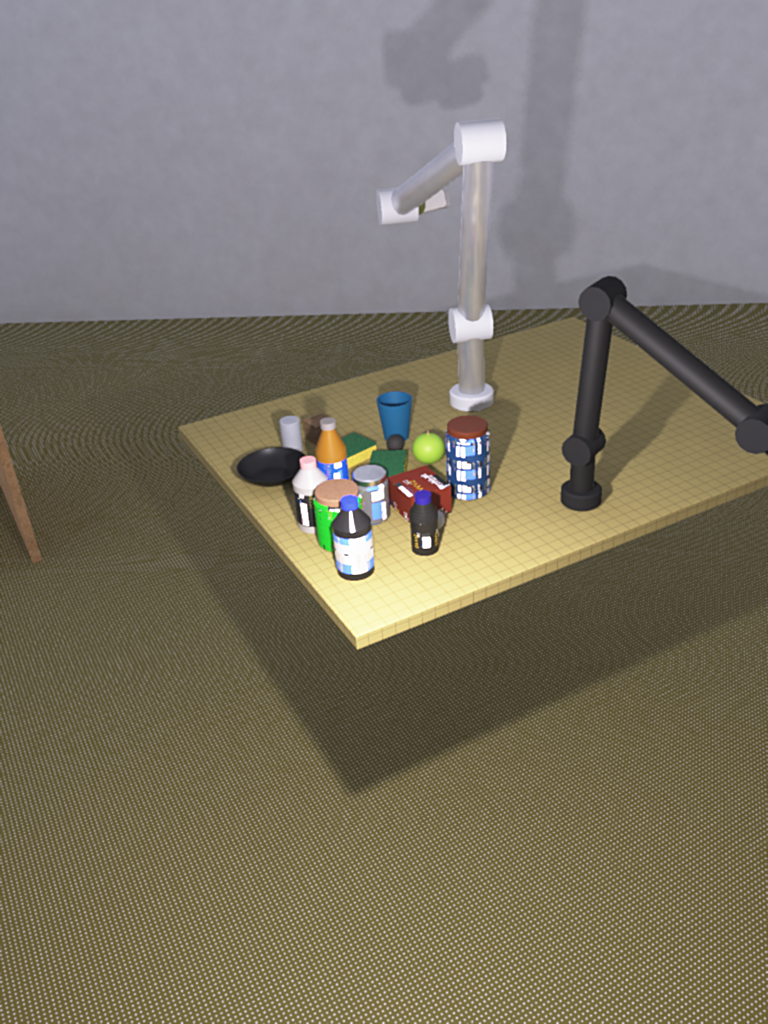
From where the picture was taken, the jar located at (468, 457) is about 1.85 meters away.
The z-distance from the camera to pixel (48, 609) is 3.15 meters.
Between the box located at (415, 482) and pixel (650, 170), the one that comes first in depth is the box located at (415, 482).
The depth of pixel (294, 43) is 4.61 meters.
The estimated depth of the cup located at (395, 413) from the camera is 2.09 meters.
